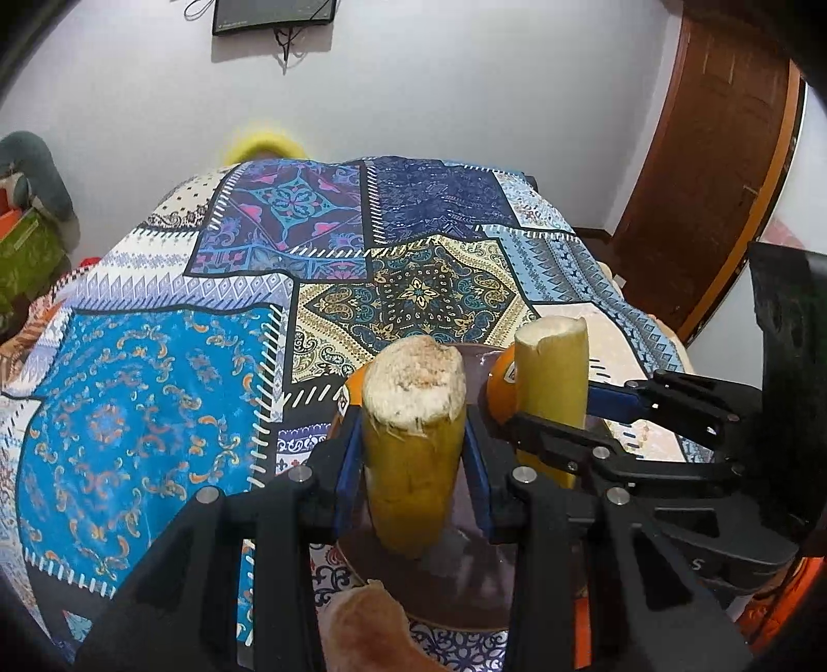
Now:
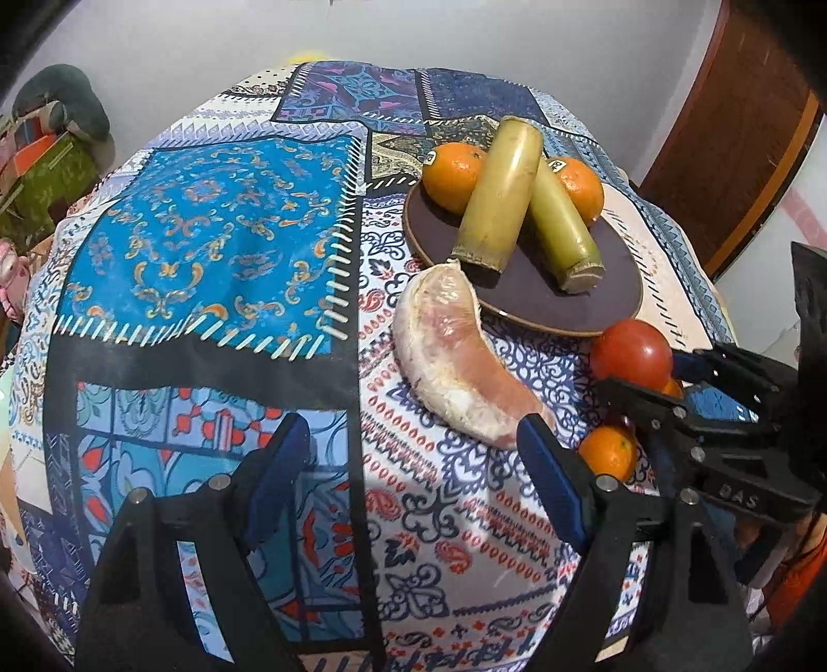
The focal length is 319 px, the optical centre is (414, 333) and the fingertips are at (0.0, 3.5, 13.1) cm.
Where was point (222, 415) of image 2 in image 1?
out of view
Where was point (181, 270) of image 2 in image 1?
[109, 537]
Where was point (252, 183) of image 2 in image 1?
[153, 414]
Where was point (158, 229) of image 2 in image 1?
[75, 481]
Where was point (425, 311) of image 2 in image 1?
[349, 639]
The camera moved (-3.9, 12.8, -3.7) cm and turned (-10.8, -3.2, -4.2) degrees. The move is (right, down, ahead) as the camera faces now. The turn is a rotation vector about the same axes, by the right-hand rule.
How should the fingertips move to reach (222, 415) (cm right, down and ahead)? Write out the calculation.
Same point in image 1: out of view, so can't triangulate
Estimated depth: about 12.0 cm
Right of the camera: about -8.6 cm
Down from the camera: about 3.7 cm
From the fingertips = (right, down, depth) - fingertips = (-8.6, 3.7, 12.0) - (0.0, 3.5, 13.1) = (-8.6, 0.2, -1.1) cm
Between the fingers? no
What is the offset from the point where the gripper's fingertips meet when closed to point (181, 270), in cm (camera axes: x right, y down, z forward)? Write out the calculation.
Same point in image 1: (109, 537)
Lens distortion: too large to triangulate
Estimated depth: about 15.5 cm
Right of the camera: about -14.4 cm
Down from the camera: about -3.9 cm
From the fingertips = (right, down, depth) - fingertips = (-14.4, -3.9, 15.5) - (0.0, 3.5, 13.1) = (-14.4, -7.4, 2.4) cm
Between the fingers? no
